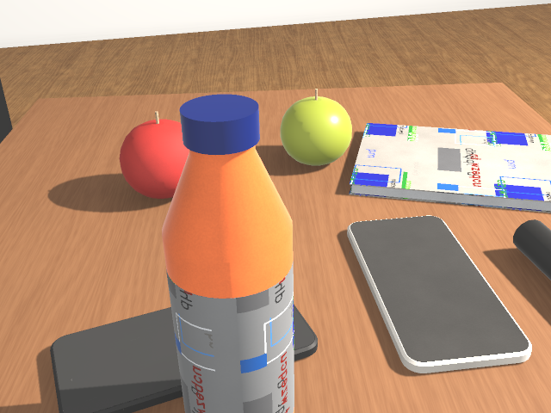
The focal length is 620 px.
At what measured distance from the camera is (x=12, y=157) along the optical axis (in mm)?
615

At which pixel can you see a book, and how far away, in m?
(479, 169), 0.546 m

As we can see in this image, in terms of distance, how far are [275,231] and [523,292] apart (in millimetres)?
238

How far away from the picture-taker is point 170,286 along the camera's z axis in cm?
26.1

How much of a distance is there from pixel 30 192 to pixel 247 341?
365mm

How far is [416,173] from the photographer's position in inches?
21.37

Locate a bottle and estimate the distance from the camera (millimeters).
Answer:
(230, 266), 237 millimeters

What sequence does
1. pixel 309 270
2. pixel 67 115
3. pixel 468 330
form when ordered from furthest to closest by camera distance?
pixel 67 115
pixel 309 270
pixel 468 330

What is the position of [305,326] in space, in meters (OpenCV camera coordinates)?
(0.018, 0.072, 0.372)

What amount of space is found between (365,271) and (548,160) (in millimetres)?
246

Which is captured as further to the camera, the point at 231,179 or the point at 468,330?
the point at 468,330

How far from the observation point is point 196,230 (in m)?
0.237

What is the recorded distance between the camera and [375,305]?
0.402 metres

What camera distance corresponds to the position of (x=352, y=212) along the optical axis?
1.664 feet

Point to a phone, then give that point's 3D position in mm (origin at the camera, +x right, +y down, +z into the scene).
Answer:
[435,297], at (102, 58, 394)

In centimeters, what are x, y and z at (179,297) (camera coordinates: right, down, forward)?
(-4.0, 3.7, 25.5)

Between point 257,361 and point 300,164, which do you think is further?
point 300,164

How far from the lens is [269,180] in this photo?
248 mm

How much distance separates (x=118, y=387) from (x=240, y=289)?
0.131 metres

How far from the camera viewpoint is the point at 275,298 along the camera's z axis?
10.04 inches
